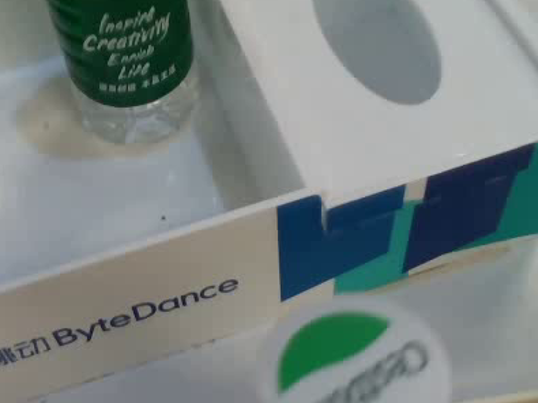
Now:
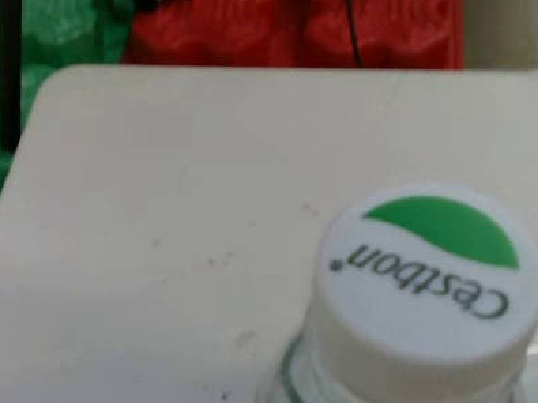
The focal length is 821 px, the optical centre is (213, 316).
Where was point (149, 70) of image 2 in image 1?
out of view
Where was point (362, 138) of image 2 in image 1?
out of view
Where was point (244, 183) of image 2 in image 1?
out of view
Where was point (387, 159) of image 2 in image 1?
out of view
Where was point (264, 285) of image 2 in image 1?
out of view
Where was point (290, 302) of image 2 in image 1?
out of view
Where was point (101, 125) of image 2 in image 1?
out of view
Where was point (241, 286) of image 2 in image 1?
out of view
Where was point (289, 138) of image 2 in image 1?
out of view
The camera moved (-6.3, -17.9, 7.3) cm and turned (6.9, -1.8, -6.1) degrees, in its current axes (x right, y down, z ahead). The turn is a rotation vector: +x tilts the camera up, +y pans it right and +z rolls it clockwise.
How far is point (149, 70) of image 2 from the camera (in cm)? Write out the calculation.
Same point in image 1: out of view, so can't triangulate
Depth ~ 60.5 cm
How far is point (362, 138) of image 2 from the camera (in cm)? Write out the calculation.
Same point in image 1: out of view, so can't triangulate
Depth ~ 54.2 cm
